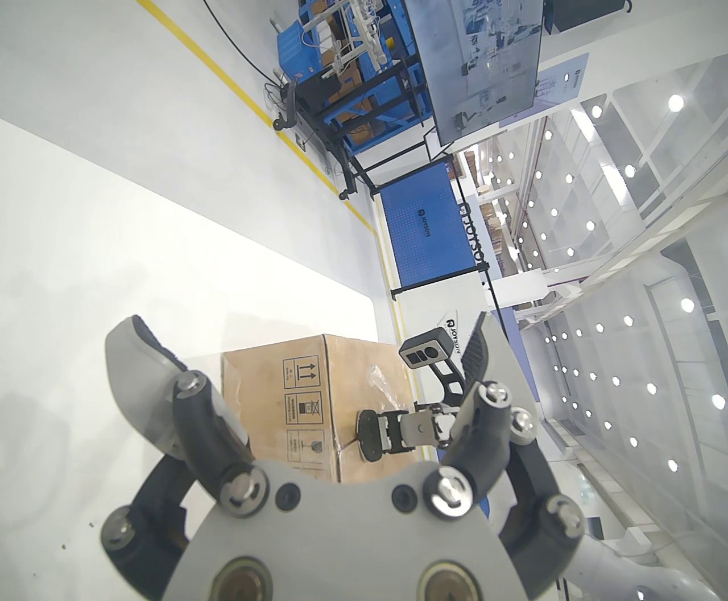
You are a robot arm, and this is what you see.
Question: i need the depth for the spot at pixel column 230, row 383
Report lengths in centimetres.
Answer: 35

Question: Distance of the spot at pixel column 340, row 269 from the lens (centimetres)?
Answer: 228

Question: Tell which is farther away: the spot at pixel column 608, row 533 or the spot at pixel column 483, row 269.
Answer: spot at pixel column 608, row 533

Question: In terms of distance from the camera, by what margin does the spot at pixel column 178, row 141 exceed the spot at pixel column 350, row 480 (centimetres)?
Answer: 86

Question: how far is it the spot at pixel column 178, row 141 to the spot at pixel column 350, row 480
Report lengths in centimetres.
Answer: 144

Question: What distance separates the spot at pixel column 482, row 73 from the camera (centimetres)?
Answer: 191

